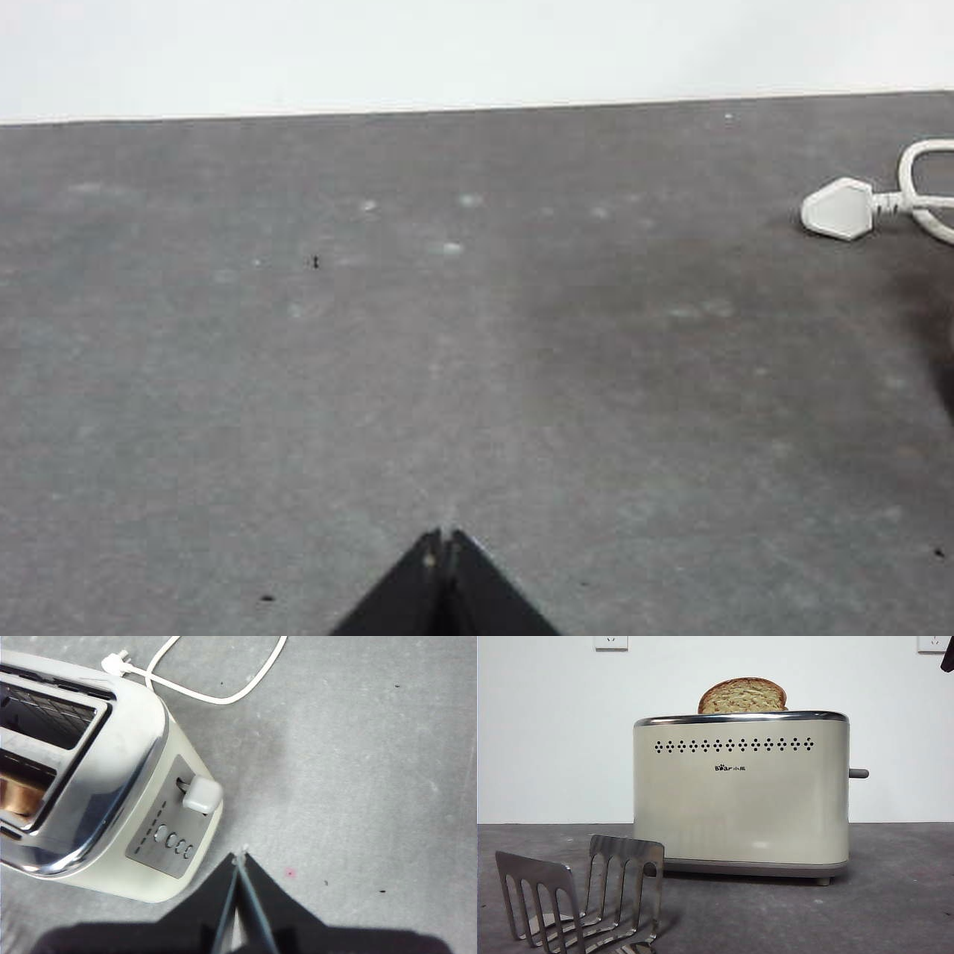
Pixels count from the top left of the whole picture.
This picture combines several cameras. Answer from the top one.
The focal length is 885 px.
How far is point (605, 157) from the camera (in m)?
0.618
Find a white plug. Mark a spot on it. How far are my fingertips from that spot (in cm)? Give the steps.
Where the fingertips would meet: at (441, 559), depth ≈ 13.3 cm
White plug: at (838, 210), depth ≈ 50.2 cm
Ahead = object depth - fingertip depth = 50.2 - 13.3 = 36.9 cm
Right of the fingertips ≈ 22.3 cm
Down from the fingertips ≈ -12.3 cm
Distance = √(ahead² + right² + down²) = √(36.9² + 22.3² + (-12.3)²) = 44.8 cm
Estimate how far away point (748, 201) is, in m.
0.547
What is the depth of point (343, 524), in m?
0.309
